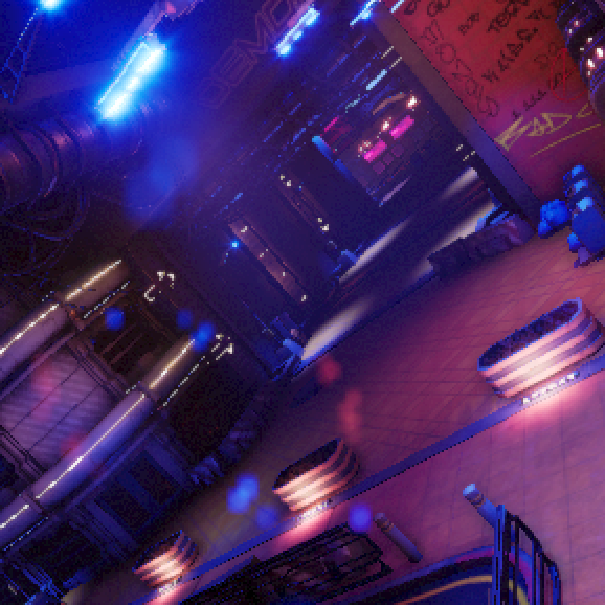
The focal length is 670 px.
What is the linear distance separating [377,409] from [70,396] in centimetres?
1204

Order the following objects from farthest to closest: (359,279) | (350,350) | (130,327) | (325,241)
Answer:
(325,241) > (359,279) > (130,327) > (350,350)

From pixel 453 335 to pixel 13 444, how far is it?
16.2 metres

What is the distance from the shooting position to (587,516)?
955 centimetres

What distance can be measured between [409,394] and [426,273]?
10.9 m

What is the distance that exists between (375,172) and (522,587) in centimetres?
6969

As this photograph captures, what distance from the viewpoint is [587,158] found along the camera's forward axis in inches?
835

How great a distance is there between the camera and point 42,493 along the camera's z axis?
23179 mm

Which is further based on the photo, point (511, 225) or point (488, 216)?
point (488, 216)

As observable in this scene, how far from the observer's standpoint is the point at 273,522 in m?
17.3

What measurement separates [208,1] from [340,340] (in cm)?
1356

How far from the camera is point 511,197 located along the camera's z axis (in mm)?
24195

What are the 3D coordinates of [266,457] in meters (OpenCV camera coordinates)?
(-1.30, 5.45, 22.60)

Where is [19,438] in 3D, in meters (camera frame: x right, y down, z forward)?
(-10.73, 5.18, 23.72)

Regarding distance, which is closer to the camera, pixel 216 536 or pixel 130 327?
pixel 216 536

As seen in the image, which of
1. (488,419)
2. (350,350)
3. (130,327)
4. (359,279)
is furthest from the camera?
(359,279)

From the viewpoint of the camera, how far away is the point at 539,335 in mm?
13734

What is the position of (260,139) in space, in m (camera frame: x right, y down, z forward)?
(-1.94, -6.45, 28.93)

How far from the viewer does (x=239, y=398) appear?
99.3 ft

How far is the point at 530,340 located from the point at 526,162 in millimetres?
9369

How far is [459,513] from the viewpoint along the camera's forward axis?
11.7 metres

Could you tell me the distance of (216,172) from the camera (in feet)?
99.5

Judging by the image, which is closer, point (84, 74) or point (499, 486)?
point (499, 486)
